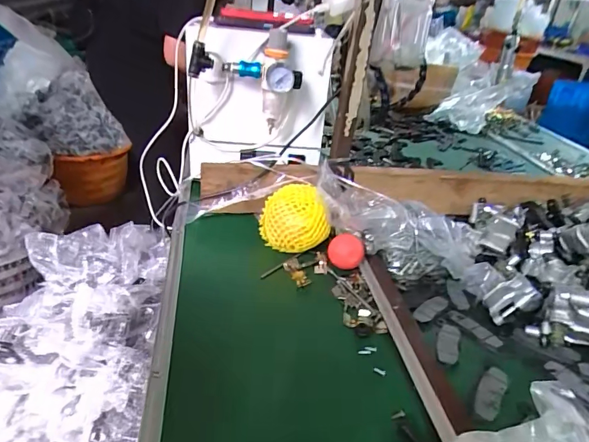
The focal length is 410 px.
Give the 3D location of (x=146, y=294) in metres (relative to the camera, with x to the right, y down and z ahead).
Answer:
(-0.275, 0.137, 0.769)

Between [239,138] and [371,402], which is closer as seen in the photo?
[371,402]

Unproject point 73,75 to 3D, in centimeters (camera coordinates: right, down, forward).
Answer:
(-109.4, -71.9, 204.8)

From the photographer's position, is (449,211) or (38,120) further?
(38,120)

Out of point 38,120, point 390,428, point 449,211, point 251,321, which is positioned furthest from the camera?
point 38,120

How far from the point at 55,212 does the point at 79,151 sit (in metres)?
0.764

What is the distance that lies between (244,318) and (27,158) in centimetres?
149.5

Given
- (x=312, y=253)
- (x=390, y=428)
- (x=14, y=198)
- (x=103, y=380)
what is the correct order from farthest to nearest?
(x=14, y=198) > (x=103, y=380) > (x=312, y=253) > (x=390, y=428)

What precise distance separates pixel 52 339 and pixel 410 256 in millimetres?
586

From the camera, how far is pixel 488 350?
48.2 cm

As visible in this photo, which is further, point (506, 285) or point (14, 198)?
point (14, 198)

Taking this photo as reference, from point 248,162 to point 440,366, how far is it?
0.408 meters

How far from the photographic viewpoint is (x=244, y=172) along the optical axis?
658 millimetres

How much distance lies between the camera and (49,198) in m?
1.333

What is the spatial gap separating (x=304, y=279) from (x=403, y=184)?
27.2 cm

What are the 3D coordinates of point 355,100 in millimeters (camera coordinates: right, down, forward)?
(93, -184, 632)

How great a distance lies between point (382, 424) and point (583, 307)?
0.811 ft

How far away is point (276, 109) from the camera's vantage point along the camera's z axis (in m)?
0.662

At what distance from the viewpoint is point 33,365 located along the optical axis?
691 millimetres

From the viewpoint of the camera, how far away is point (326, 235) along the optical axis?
0.599m

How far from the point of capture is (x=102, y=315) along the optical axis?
67.2 centimetres

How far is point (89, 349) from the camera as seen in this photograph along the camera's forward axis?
0.664 meters

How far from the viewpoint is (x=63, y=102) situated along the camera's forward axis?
2.007m
